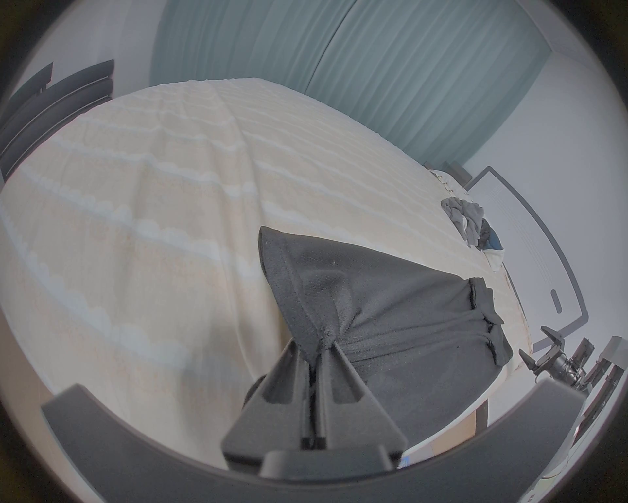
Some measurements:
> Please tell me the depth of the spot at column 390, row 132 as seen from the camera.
Roughly 1212 millimetres from the viewpoint.
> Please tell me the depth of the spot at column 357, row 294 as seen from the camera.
Roughly 148 millimetres from the viewpoint.
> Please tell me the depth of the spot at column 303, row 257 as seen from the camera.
Roughly 139 millimetres from the viewpoint.
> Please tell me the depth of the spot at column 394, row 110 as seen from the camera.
Roughly 1059 millimetres from the viewpoint.
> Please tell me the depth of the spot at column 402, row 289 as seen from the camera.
Roughly 178 millimetres from the viewpoint.
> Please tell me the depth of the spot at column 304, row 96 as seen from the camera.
Roughly 805 millimetres from the viewpoint.
